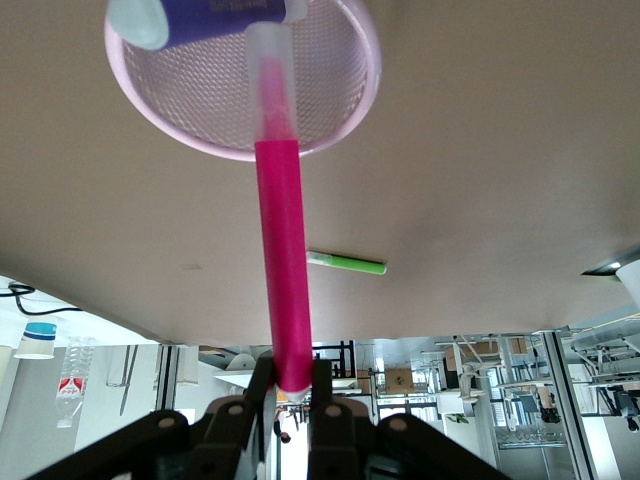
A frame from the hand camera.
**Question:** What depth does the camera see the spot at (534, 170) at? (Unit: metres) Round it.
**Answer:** 0.36

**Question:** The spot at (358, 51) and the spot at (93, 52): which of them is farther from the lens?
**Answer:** spot at (93, 52)

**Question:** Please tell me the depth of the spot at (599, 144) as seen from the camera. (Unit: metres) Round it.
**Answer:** 0.32

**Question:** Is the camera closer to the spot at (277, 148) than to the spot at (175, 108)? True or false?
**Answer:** true

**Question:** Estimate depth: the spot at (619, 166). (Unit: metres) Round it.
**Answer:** 0.36

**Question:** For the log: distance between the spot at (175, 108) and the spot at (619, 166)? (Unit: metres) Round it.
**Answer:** 0.39

